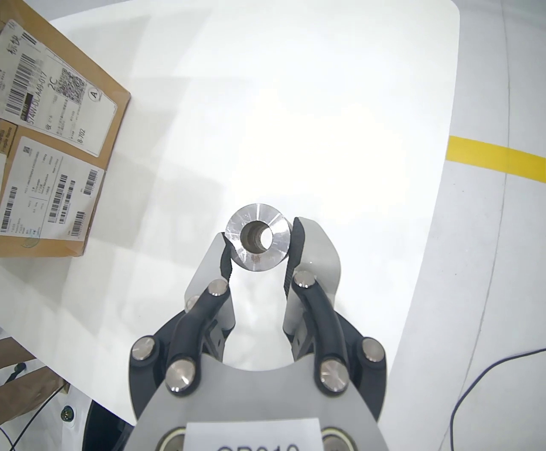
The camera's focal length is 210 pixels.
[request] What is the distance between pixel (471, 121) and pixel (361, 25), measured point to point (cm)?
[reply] The distance is about 85.3 centimeters.
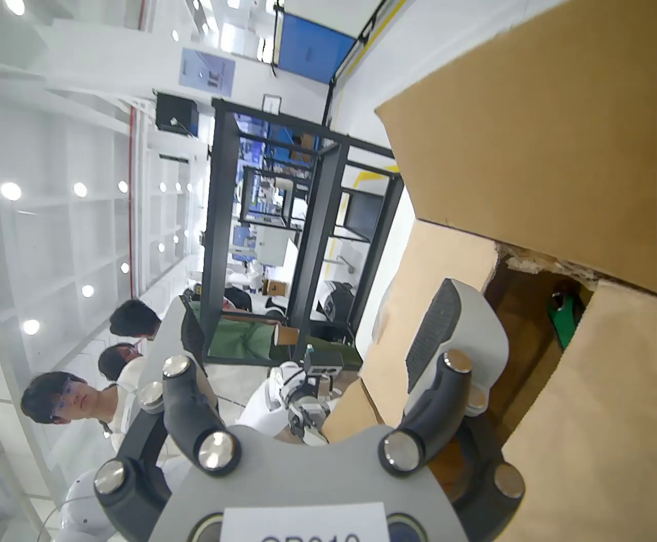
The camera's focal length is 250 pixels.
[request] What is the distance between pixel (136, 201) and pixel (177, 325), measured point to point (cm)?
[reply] The distance is about 584.1 centimeters.
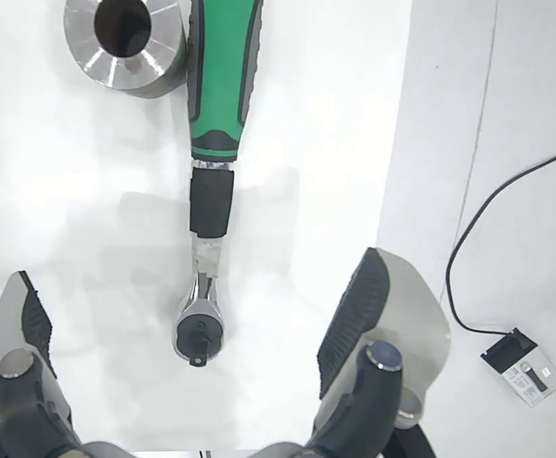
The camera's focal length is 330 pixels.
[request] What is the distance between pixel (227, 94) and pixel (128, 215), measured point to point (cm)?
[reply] The distance is about 8.3 centimeters.
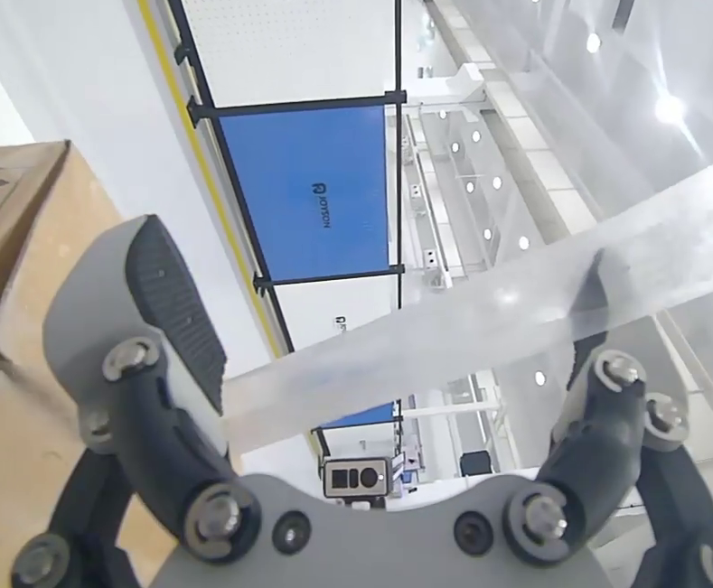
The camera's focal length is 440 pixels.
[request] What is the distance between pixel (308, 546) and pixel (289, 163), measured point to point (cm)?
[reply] The distance is about 265.7 centimeters.
